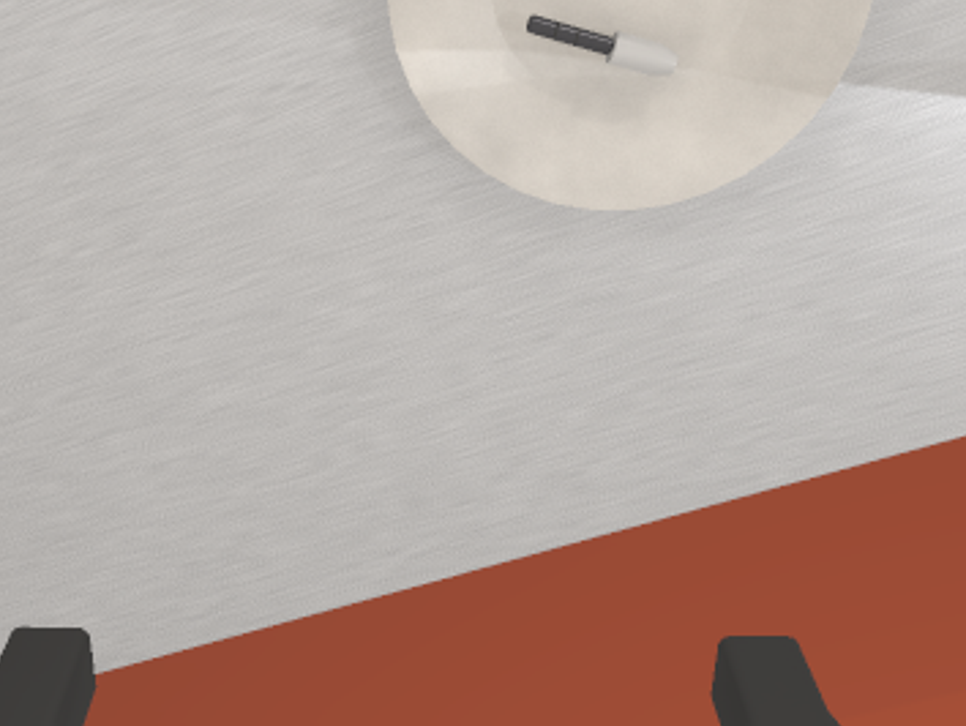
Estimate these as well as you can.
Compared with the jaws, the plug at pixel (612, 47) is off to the right.
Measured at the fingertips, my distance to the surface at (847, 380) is 357 millimetres.
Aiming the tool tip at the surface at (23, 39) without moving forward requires 138 millimetres left and 12 millimetres up.
